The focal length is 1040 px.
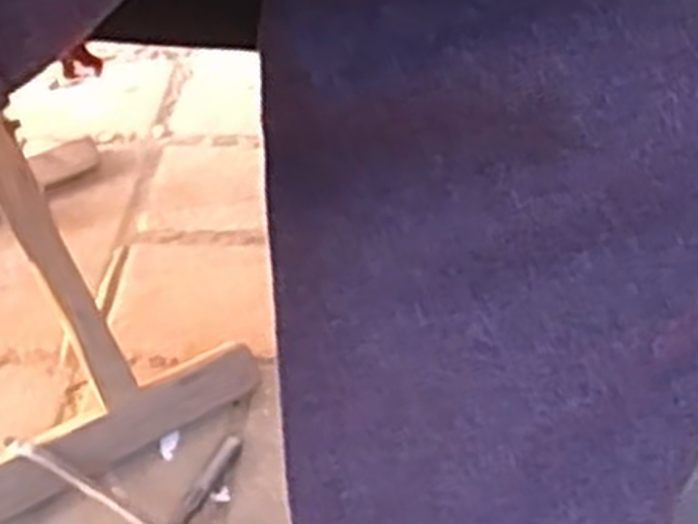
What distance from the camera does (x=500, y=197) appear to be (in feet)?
0.686

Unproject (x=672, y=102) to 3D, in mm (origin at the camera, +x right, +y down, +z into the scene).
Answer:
(63, -31, 194)

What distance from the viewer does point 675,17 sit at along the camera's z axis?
188mm

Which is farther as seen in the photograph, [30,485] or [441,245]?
[30,485]

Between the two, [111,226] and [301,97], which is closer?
[301,97]

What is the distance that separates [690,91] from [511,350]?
0.066 m

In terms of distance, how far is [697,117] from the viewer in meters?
0.195

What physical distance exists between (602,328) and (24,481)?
45.7 centimetres

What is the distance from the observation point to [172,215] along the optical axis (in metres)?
0.764

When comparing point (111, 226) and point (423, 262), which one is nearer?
point (423, 262)

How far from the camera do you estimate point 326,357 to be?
0.245 meters

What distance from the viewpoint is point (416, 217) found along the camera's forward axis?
22.4 centimetres

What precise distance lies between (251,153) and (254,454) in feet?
0.899

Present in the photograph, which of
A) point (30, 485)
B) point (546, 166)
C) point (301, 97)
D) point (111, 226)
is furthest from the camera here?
point (111, 226)

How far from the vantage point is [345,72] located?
223 mm

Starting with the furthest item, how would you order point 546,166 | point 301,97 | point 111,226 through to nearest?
point 111,226 > point 301,97 > point 546,166

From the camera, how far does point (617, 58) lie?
0.192 meters

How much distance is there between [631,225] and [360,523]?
96 mm

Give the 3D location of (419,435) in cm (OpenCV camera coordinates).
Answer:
(1.7, 3.9, 23.2)

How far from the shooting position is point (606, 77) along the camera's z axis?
0.193m

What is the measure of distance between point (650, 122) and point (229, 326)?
52.3 cm

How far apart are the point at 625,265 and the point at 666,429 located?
4.4 centimetres

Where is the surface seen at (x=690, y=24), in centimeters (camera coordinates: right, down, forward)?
(6.5, -4.5, 18.9)
